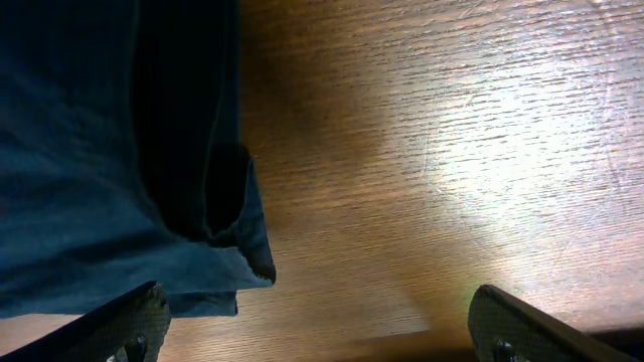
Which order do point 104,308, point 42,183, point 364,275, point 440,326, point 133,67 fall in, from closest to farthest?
point 104,308 < point 133,67 < point 42,183 < point 364,275 < point 440,326

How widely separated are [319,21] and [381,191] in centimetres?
6.6

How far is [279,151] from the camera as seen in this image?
11.7 centimetres

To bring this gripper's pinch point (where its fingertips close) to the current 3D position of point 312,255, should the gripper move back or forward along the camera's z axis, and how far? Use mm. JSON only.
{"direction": "forward", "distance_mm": 52}

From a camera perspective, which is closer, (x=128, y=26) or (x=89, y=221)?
(x=128, y=26)

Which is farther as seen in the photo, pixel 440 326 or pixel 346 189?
pixel 440 326

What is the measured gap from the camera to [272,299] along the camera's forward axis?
164mm

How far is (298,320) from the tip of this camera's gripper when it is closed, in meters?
0.090

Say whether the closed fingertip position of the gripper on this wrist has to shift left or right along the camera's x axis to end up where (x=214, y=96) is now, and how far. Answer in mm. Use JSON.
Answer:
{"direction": "left", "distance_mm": 33}

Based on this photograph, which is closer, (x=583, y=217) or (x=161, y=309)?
(x=161, y=309)

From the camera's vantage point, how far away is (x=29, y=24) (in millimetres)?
92

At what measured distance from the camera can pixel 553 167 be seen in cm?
12.4

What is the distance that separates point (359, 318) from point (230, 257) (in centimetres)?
8.0

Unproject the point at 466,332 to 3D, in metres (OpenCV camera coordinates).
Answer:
(0.084, 0.087, 0.185)

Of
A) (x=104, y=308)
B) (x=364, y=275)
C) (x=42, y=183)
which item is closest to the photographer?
(x=104, y=308)

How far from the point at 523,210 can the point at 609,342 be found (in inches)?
5.35

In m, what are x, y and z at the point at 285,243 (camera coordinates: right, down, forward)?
(-0.015, 0.028, 0.142)

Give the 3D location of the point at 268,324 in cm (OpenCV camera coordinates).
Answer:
(-2.8, 7.8, 17.6)

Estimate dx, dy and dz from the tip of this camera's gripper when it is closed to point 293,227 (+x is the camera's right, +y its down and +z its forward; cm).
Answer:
(-1.1, -1.5, 4.3)

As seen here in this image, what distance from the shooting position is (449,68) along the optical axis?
102 mm

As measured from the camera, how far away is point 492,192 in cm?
12.9

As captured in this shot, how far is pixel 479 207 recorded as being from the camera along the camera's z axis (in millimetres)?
134

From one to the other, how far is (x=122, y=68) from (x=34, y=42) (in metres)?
0.025

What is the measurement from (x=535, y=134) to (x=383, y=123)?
0.182ft

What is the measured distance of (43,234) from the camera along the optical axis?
134 millimetres

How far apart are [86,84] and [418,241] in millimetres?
137

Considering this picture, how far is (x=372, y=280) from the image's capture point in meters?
0.157
